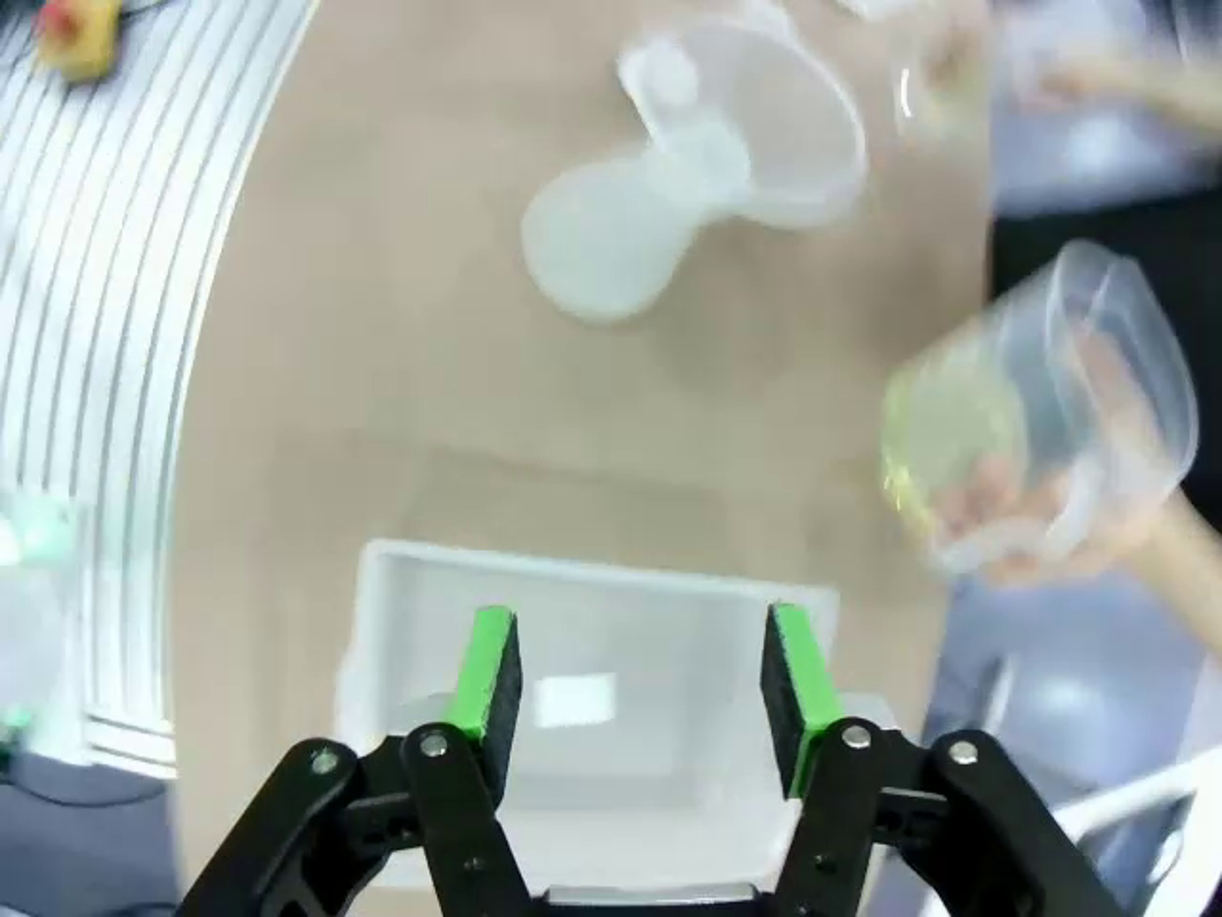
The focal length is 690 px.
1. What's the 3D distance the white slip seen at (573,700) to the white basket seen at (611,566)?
9.6 centimetres
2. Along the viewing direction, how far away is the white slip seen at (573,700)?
45.0 centimetres
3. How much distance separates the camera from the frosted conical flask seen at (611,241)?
44.4 centimetres
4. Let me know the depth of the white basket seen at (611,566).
45.6 centimetres
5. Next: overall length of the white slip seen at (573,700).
5.7 centimetres
